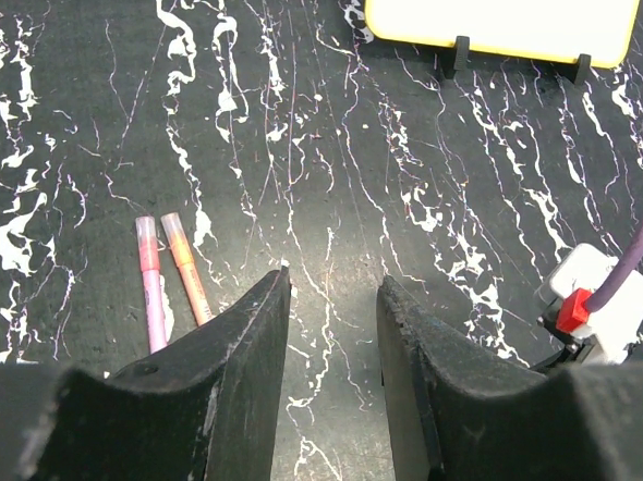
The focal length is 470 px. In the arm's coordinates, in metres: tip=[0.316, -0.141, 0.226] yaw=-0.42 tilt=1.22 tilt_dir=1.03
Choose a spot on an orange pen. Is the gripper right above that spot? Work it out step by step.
Orange pen: pixel (180, 247)
Going straight down, the gripper lands at: (244, 339)
Gap right in the picture ≈ -0.051 m
Gap up in the picture ≈ 0.062 m
Picture right, in the arm's axes = (cos(yaw), sin(yaw)) = (cos(-0.42), sin(-0.42)) = (0.913, -0.408)
Picture up, in the arm's axes = (-sin(yaw), cos(yaw)) = (0.408, 0.913)
Move = gap right * picture right + gap up * picture up = -0.051 * (0.913, -0.408) + 0.062 * (0.408, 0.913) = (-0.021, 0.077) m
New position = tip + move = (0.316, -0.141) + (-0.021, 0.077) = (0.295, -0.064) m
Distance to move = sqrt((-0.021)^2 + 0.077^2) = 0.080 m
Lined up (within 0.02 m)? 0.080 >= 0.02, so no
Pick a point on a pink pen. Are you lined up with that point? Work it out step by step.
Pink pen: pixel (144, 222)
Going straight down, the gripper lands at: (244, 339)
Gap right in the picture ≈ -0.076 m
Gap up in the picture ≈ 0.078 m
Picture right, in the arm's axes = (cos(yaw), sin(yaw)) = (cos(-0.42), sin(-0.42)) = (0.913, -0.408)
Picture up, in the arm's axes = (-sin(yaw), cos(yaw)) = (0.408, 0.913)
Move = gap right * picture right + gap up * picture up = -0.076 * (0.913, -0.408) + 0.078 * (0.408, 0.913) = (-0.038, 0.102) m
New position = tip + move = (0.316, -0.141) + (-0.038, 0.102) = (0.278, -0.039) m
Distance to move = sqrt((-0.038)^2 + 0.102^2) = 0.109 m
Lined up (within 0.02 m)? 0.109 >= 0.02, so no
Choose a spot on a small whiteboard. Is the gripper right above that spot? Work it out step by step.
Small whiteboard: pixel (536, 8)
Going straight down, the gripper lands at: (244, 339)
Gap right in the picture ≈ 0.251 m
Gap up in the picture ≈ 0.316 m
Picture right, in the arm's axes = (cos(yaw), sin(yaw)) = (cos(-0.42), sin(-0.42)) = (0.913, -0.408)
Picture up, in the arm's axes = (-sin(yaw), cos(yaw)) = (0.408, 0.913)
Move = gap right * picture right + gap up * picture up = 0.251 * (0.913, -0.408) + 0.316 * (0.408, 0.913) = (0.358, 0.186) m
New position = tip + move = (0.316, -0.141) + (0.358, 0.186) = (0.674, 0.045) m
Distance to move = sqrt(0.358^2 + 0.186^2) = 0.403 m
Lined up (within 0.02 m)? 0.403 >= 0.02, so no
